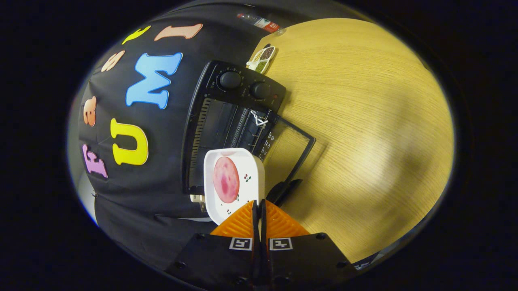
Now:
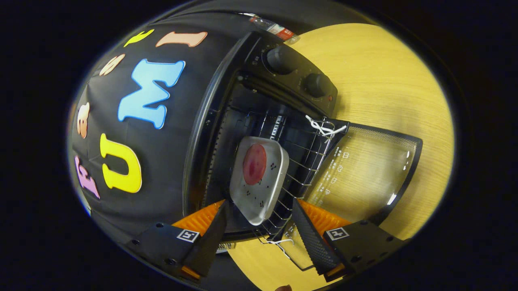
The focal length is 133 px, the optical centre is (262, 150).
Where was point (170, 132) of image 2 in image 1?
[172, 111]
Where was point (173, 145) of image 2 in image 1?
[175, 122]
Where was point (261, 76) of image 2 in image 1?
[217, 93]
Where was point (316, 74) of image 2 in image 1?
[260, 82]
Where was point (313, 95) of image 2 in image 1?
[256, 97]
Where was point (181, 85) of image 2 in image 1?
[180, 73]
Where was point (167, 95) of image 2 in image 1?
[169, 82]
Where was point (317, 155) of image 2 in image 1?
[259, 136]
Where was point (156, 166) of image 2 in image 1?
[160, 140]
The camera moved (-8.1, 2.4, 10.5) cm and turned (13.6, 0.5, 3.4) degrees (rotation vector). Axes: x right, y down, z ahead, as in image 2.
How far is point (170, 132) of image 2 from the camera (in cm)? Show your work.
In image 1: (172, 111)
Lens distortion: too large to triangulate
Depth by eye ≈ 49.2 cm
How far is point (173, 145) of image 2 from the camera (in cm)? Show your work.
In image 1: (175, 122)
Lens distortion: too large to triangulate
Depth by eye ≈ 51.2 cm
